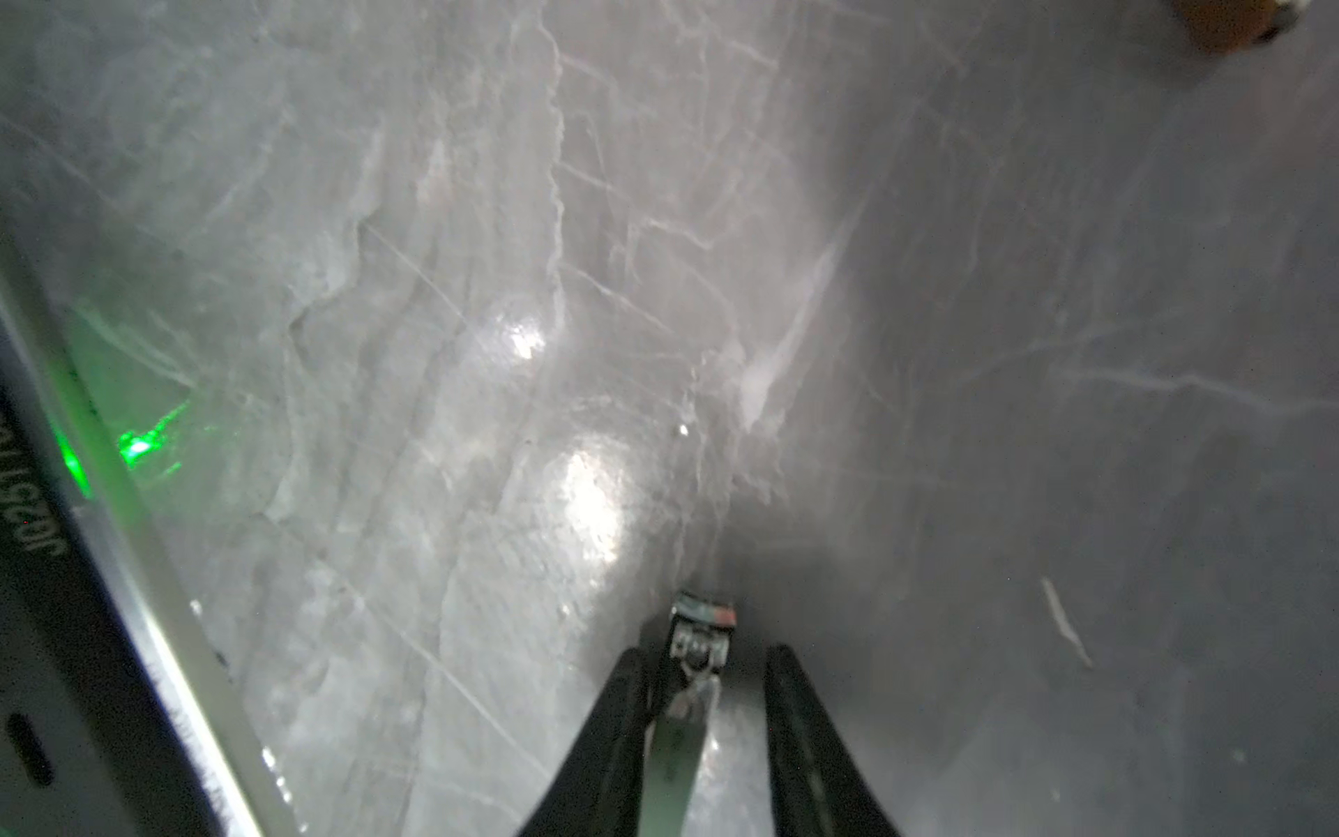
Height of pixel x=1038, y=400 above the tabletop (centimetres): 0.0
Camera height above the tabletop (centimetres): 9.0
